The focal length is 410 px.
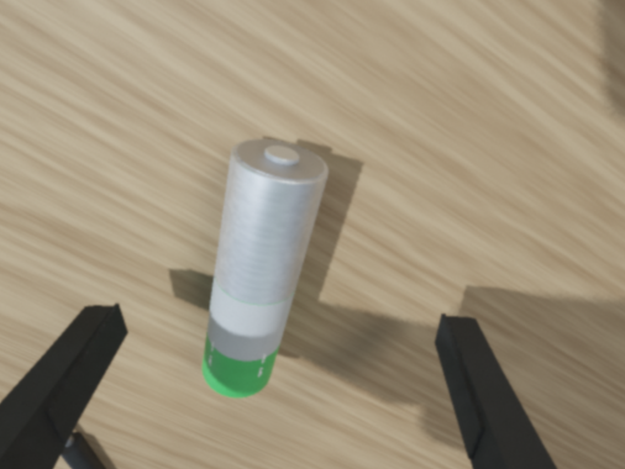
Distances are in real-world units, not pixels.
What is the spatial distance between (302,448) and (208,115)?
133mm

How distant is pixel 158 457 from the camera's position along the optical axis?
176 millimetres

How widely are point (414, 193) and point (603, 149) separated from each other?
4.1 centimetres

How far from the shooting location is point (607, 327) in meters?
0.116

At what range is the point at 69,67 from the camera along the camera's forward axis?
0.091 metres

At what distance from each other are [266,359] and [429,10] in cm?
9.1

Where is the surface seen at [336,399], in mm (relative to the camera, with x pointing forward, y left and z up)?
(144, -9, -58)

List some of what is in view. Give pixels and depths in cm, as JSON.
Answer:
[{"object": "plug", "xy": [80, 454], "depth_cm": 16.7}, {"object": "battery", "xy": [258, 261], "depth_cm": 8.9}]

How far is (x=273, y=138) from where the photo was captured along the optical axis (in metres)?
0.096

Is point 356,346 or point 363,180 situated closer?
point 363,180

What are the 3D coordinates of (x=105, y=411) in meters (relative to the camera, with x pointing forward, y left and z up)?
(0.161, 0.082, -0.070)

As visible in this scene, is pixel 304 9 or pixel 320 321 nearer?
pixel 304 9

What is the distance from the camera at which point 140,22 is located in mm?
85

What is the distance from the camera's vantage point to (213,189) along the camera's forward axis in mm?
104

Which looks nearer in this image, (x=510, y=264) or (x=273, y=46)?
(x=273, y=46)

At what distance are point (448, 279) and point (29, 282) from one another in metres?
0.128

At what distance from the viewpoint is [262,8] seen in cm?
8.1

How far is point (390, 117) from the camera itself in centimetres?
9.0
